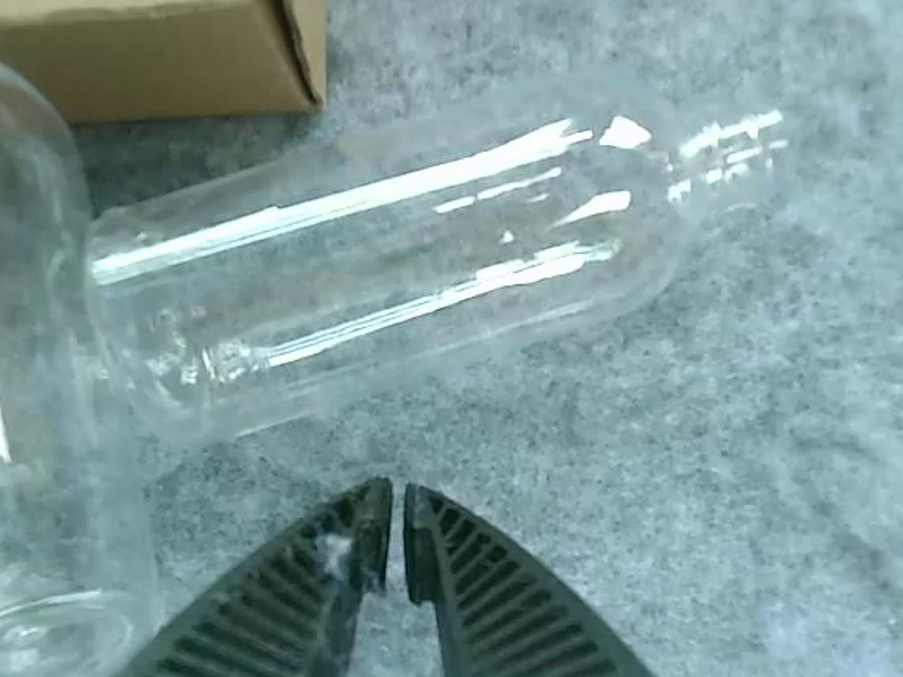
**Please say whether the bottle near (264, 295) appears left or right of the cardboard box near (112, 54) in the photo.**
Right.

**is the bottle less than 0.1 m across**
Yep.

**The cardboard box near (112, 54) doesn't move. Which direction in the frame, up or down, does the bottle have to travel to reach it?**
Up.

